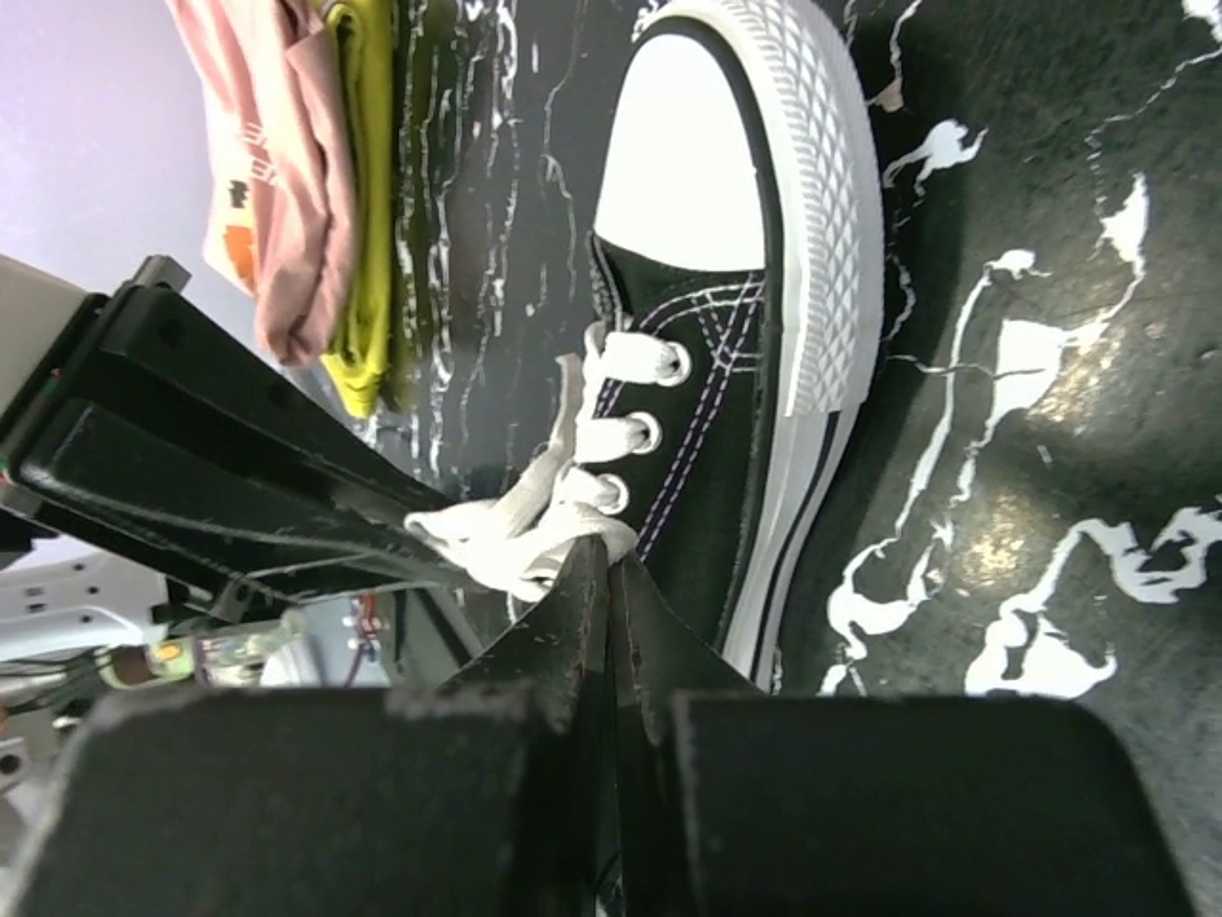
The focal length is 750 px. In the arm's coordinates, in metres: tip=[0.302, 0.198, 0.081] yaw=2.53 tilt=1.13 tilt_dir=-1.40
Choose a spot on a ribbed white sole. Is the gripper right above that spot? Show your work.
Ribbed white sole: at (795, 58)
Spot straight below the gripper: (849, 514)
Offset right in the picture ≈ 0.011 m, after correcting for the viewing angle (in raw pixels, the point is left of the landing spot)
Offset up in the picture ≈ 0.097 m
Picture right, in the arm's axes = (cos(yaw), sin(yaw)) = (cos(2.53), sin(2.53)) = (-0.819, 0.574)
Picture up, in the arm's axes = (-sin(yaw), cos(yaw)) = (-0.574, -0.819)
Move = offset right × picture right + offset up × picture up = 0.011 × (-0.819, 0.574) + 0.097 × (-0.574, -0.819) = (-0.065, -0.073) m
Goal = tip + move = (0.302, 0.198) + (-0.065, -0.073) = (0.237, 0.125) m
Length of the move = √((-0.065)² + (-0.073)²) = 0.098 m
Lined up (within 0.02 m)? 0.098 ≥ 0.02, so no
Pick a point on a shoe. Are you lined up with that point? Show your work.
Shoe: at (694, 453)
Spot straight below the gripper: (849, 514)
Offset right in the picture ≈ -0.009 m
Offset up in the picture ≈ 0.018 m
Picture right, in the arm's axes = (cos(yaw), sin(yaw)) = (cos(2.53), sin(2.53)) = (-0.819, 0.574)
Picture up, in the arm's axes = (-sin(yaw), cos(yaw)) = (-0.574, -0.819)
Move = offset right × picture right + offset up × picture up = -0.009 × (-0.819, 0.574) + 0.018 × (-0.574, -0.819) = (-0.003, -0.020) m
Goal = tip + move = (0.302, 0.198) + (-0.003, -0.020) = (0.299, 0.178) m
Length of the move = √((-0.003)² + (-0.020)²) = 0.02022 m
Lined up (within 0.02 m)? 0.02022 ≥ 0.02, so no
